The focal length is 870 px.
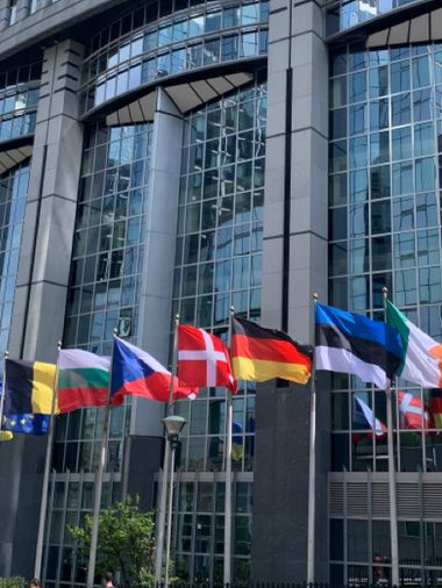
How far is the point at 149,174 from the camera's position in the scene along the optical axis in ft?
142

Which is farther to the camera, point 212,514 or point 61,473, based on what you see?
point 61,473

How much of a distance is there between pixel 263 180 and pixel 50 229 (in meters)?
12.7

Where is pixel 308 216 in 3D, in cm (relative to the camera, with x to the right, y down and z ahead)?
(356, -314, 3479)

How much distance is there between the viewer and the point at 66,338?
1801 inches

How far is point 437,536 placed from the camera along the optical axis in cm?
3099

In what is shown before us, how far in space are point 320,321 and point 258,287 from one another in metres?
14.1

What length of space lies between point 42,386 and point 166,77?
1878 centimetres

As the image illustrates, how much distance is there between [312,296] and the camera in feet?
112

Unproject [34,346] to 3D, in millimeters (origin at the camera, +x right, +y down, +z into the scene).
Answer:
(-9192, 2549, 43943)

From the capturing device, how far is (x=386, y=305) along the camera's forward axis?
953 inches

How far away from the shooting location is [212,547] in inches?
1417

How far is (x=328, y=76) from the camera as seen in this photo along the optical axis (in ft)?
125

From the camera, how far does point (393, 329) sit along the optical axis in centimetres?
2370

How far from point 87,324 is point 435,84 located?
69.4 ft

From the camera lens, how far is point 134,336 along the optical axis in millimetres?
41624

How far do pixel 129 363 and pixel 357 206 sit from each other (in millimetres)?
14295

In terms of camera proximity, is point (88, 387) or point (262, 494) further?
point (262, 494)

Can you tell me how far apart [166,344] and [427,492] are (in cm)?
1449

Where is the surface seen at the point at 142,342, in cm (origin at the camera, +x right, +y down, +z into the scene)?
(-354, 215, 4003)

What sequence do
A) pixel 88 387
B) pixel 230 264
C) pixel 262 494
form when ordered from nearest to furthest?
pixel 88 387 < pixel 262 494 < pixel 230 264

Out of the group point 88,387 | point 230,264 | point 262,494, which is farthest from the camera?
point 230,264

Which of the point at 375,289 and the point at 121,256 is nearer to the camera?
the point at 375,289
